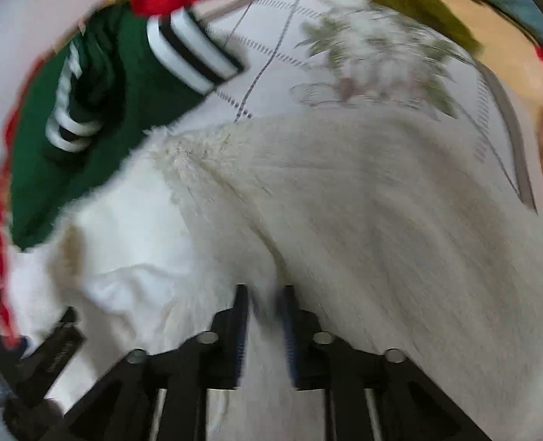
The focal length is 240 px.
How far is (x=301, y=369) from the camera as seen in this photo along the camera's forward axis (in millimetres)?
65

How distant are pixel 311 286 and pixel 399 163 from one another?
84 millimetres

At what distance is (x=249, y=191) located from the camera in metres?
0.13

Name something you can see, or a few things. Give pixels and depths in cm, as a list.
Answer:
- shaggy white faux-fur coat (362, 209): 11.6 cm

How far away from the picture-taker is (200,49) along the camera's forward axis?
0.14 metres

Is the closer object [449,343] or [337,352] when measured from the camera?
[337,352]

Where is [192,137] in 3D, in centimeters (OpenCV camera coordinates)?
(-5.5, -5.8, 15.0)

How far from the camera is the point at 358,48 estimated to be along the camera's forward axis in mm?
133

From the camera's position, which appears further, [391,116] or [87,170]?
[87,170]

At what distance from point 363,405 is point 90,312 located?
0.19m

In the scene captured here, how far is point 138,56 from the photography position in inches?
5.07

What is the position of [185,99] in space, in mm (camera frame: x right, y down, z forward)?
(-65, -95, 155)

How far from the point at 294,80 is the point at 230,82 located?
0.05 meters

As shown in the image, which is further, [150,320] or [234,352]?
[150,320]

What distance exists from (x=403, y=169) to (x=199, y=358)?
0.430 ft

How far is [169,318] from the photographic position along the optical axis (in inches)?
4.84

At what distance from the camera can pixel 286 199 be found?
4.92 inches

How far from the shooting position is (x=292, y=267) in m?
0.12
